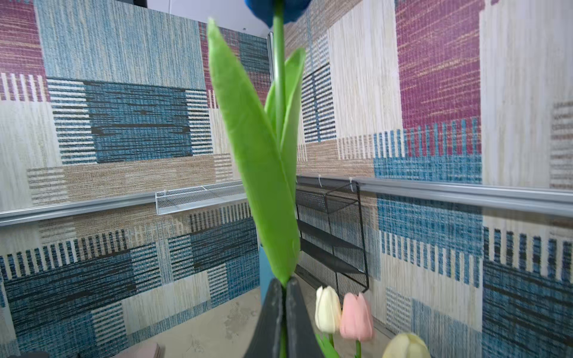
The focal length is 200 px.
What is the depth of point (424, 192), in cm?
40.9
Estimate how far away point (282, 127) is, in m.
0.092
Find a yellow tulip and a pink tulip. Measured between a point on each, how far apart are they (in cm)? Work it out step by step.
Yellow tulip: at (329, 312), depth ≈ 22.5 cm
Pink tulip: at (357, 323), depth ≈ 20.8 cm
Gap across the image ≈ 2.5 cm
Depth gap = 22.5 − 20.8 = 1.7 cm
Straight-line distance = √(gap across the image² + depth gap²) = √(2.5² + 1.7²) = 3.0 cm
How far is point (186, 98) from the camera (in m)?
0.690
